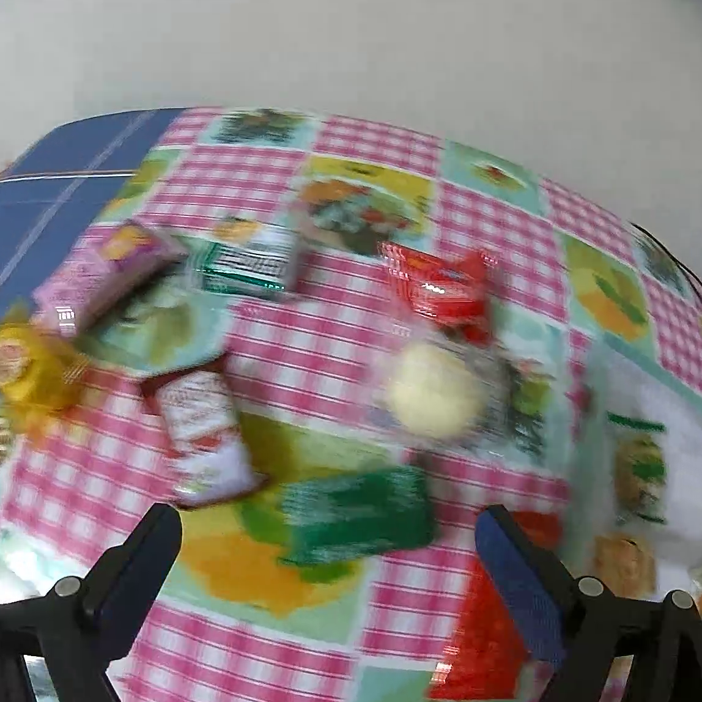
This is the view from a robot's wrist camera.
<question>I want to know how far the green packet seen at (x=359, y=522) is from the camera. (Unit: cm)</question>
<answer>17 cm</answer>
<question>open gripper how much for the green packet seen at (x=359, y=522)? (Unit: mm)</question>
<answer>42 mm</answer>
